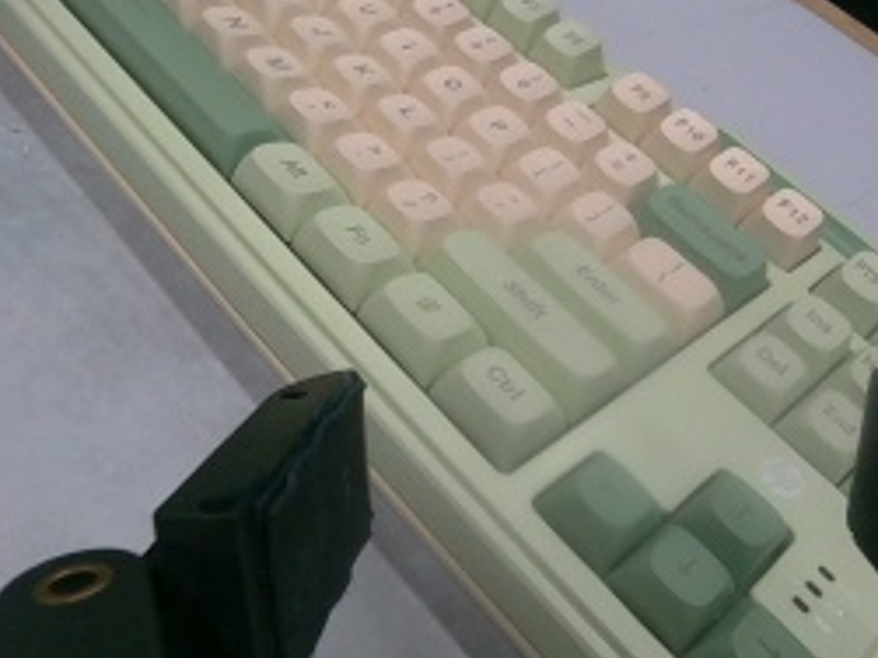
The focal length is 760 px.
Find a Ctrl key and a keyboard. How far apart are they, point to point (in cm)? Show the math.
Ctrl key: at (487, 393), depth ≈ 14.5 cm
Keyboard: at (477, 225), depth ≈ 17.8 cm
Offset across the image ≈ 4.0 cm
Depth offset = 17.8 − 14.5 = 3.3 cm
Straight-line distance = √(offset across the image² + depth offset²) = √(4.0² + 3.3²) = 5.2 cm
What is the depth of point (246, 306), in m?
0.163
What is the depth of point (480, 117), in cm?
19.7
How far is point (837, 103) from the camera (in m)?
0.353
